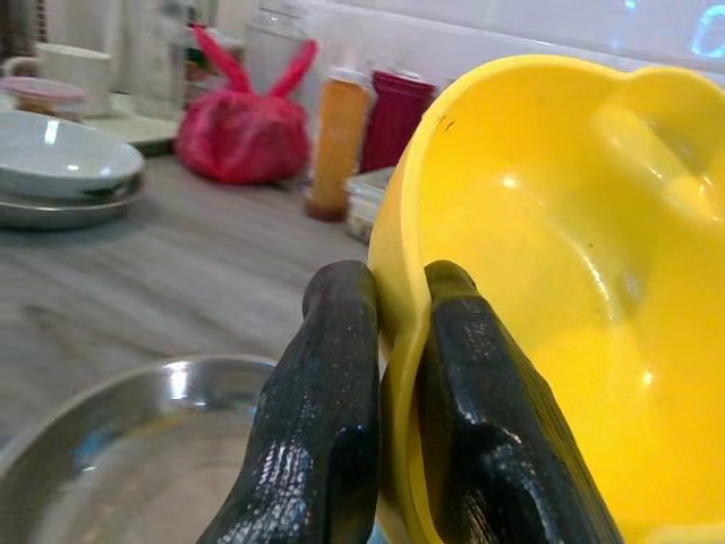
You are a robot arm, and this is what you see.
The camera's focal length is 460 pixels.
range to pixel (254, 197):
57 cm.
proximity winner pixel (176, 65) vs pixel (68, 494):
Pixel (68, 494).
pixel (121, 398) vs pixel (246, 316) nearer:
Pixel (121, 398).
